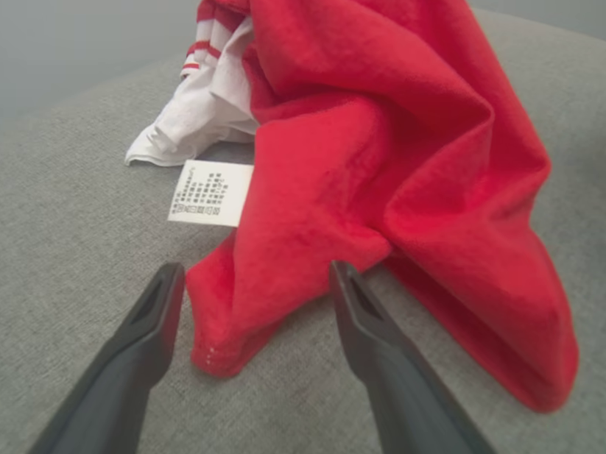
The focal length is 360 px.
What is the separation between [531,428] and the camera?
0.127 meters

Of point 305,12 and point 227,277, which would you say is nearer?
point 227,277

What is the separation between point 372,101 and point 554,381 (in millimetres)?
114

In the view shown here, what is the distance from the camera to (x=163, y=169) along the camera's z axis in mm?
197

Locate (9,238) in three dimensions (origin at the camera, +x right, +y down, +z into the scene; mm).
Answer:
(-138, 5, 154)

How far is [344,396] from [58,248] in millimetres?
137

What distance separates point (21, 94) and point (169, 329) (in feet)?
1.893

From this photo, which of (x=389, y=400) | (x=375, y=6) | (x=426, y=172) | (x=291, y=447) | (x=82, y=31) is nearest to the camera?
(x=389, y=400)

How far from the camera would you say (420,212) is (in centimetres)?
13.1

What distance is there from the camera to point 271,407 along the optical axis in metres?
0.114

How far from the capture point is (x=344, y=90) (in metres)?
0.145

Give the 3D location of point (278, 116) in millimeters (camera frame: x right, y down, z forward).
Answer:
(-11, -46, 153)

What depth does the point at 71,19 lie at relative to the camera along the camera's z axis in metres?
0.476

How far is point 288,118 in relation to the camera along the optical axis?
0.138 meters

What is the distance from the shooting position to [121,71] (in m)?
0.565

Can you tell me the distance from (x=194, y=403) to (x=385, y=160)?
110 millimetres

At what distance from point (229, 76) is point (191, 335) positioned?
4.50 inches

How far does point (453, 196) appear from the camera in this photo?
13.0cm

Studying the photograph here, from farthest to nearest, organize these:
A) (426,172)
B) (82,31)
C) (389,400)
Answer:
(82,31) > (426,172) > (389,400)

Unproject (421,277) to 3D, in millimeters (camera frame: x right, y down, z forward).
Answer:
(47, 20, 148)

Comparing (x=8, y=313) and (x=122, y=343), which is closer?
(x=122, y=343)

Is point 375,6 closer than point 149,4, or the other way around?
point 375,6

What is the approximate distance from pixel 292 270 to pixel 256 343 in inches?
1.26
